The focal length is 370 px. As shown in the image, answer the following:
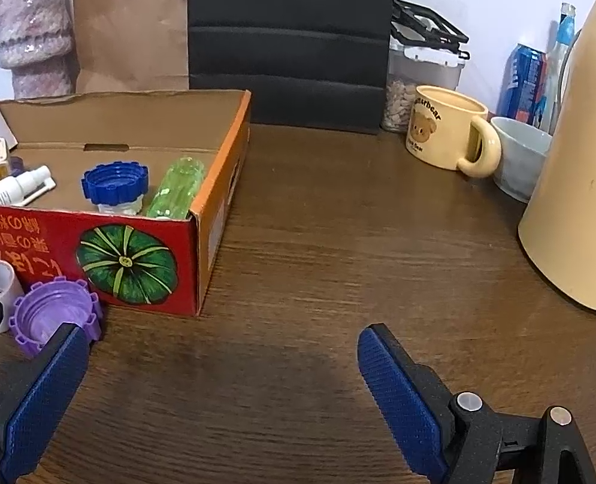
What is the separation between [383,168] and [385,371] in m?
0.316

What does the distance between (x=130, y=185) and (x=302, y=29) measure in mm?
290

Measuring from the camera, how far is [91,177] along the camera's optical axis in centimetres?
25.3

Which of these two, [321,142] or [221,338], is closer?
[221,338]

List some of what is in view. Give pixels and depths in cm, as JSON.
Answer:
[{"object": "brown paper bag", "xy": [134, 15], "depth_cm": 40.4}, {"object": "blue lid", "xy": [114, 181], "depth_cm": 25.4}, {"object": "red cardboard box", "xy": [134, 263], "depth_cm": 17.3}, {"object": "green bottle", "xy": [179, 187], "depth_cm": 25.6}, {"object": "purple lid", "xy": [56, 311], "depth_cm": 16.9}, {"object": "bowl", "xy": [520, 162], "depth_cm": 33.6}]

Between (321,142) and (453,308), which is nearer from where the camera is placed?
(453,308)

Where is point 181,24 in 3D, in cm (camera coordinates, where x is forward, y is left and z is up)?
(41.8, 14.7, 29.6)

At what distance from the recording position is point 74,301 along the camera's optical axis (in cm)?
17.4

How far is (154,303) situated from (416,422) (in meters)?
0.159

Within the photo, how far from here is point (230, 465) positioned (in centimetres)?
13.9

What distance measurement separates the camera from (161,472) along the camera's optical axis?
0.130m

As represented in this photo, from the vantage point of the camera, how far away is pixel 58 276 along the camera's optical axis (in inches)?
7.19

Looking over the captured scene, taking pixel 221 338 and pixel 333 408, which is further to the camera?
pixel 221 338

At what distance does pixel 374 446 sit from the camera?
0.154 meters

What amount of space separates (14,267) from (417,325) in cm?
25.7

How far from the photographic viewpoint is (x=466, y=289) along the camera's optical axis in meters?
0.247

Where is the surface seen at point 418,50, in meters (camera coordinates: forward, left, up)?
(0.397, -0.161, 0.230)

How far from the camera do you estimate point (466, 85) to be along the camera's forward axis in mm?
531
